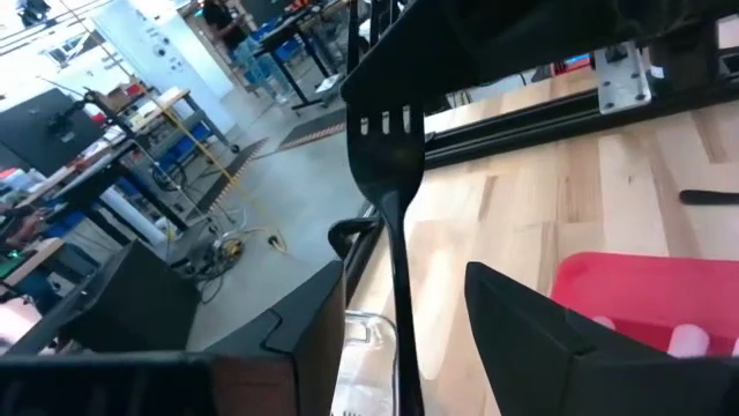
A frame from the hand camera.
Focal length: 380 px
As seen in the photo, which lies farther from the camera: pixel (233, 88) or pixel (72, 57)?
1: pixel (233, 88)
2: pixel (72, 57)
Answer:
1
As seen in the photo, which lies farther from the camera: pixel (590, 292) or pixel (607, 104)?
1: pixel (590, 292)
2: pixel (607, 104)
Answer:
2
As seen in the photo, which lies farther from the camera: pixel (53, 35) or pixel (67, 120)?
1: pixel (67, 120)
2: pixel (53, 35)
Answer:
2
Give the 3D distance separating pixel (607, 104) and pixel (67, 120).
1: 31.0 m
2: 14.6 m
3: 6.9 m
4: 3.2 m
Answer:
4
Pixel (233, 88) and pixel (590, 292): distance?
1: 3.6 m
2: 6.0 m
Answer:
2
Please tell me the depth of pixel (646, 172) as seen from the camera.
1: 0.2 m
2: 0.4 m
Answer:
2
